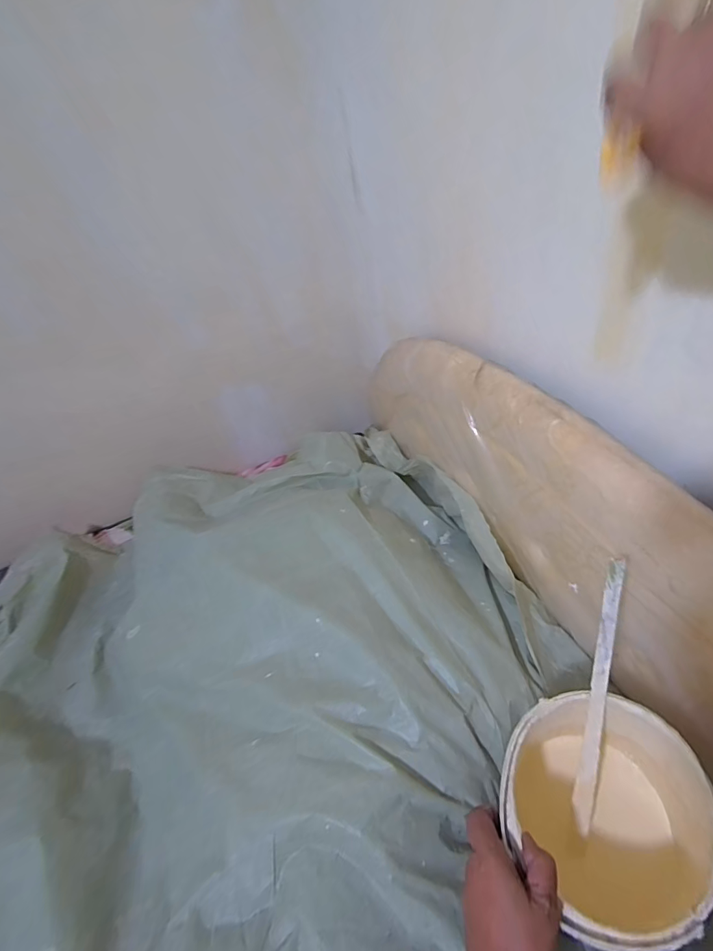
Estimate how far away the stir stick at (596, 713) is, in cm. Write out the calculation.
Opposite edges: (618, 560), (578, 832)
Real size: about 27.5 cm
Apparent size = sqrt((618 - 578)^2 + (832 - 560)^2) = 275 px
Focal length: about 440 px
Distance from the camera = focal length * real size / apparent size = 440 * 27.5 / 275 = 44.0 cm
